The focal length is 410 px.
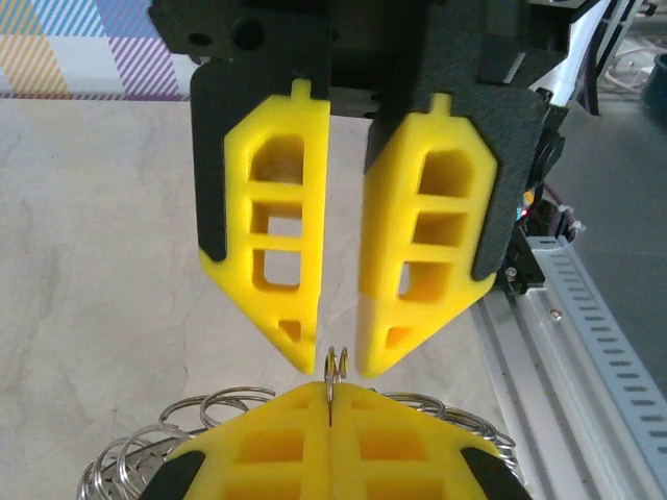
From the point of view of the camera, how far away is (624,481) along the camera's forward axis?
0.879ft

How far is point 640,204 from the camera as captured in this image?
47.0 centimetres

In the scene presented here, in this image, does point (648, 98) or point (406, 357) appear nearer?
point (406, 357)

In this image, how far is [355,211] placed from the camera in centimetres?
45.3

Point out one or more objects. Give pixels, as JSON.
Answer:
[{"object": "keyring", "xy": [336, 363]}]

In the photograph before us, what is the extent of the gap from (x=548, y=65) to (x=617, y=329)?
338 millimetres

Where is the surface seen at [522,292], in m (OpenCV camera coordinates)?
(0.178, 0.037, 0.371)

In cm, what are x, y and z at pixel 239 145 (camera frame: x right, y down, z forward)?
(-1.7, -2.0, 7.8)

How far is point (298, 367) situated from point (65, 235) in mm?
410

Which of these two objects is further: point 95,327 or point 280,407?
point 95,327

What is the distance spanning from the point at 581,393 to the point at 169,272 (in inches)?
14.20

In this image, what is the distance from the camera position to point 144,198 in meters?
0.457

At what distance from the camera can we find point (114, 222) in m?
0.427

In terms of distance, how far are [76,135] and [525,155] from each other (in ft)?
2.006

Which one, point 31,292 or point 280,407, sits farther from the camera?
point 31,292

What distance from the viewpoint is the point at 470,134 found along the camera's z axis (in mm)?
80

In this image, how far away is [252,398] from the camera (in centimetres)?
26.9

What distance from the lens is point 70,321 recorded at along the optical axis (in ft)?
1.120
